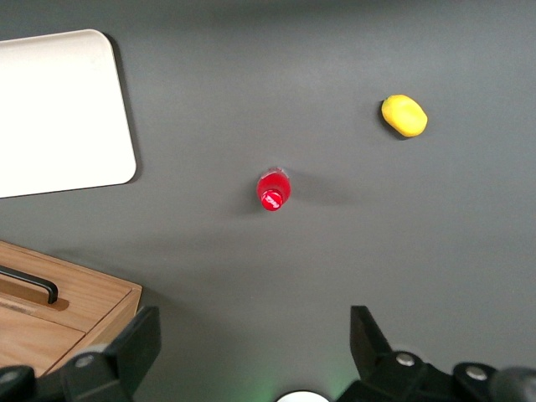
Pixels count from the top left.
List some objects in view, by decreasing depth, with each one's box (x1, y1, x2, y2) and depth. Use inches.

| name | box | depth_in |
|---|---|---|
| white tray | [0, 29, 136, 198] | 23.1 |
| yellow lemon | [381, 95, 428, 137] | 21.1 |
| wooden drawer box | [0, 241, 142, 376] | 21.0 |
| red bottle | [257, 168, 291, 212] | 18.5 |

